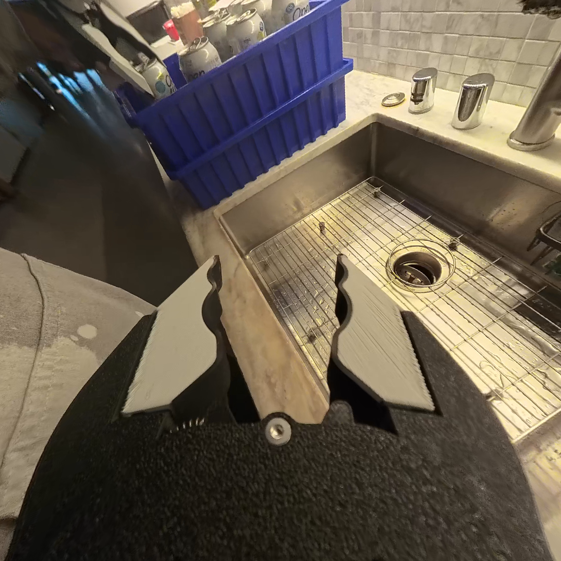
Query: I want to know how far the point at 105,30 is from the camera.
(A) 260 mm
(B) 370 mm
Result: (B) 370 mm
Query: Could you check if the steel sink at 425,164 is closer to the camera than 200 mm?
(A) Yes
(B) No
Result: (B) No
Query: Measure how far the drain at 417,270 and the faucet at 543,100 are from each other.
(A) 171 mm
(B) 295 mm
Result: (B) 295 mm
Query: Can you estimate how far the grey sleeve at 45,334 is from the steel sink at 425,164?
(A) 626 mm
(B) 374 mm
Result: (A) 626 mm
Query: How much depth separates the grey sleeve at 45,334 from the faucet at 543,100?
(A) 250 mm
(B) 154 mm
Result: (B) 154 mm
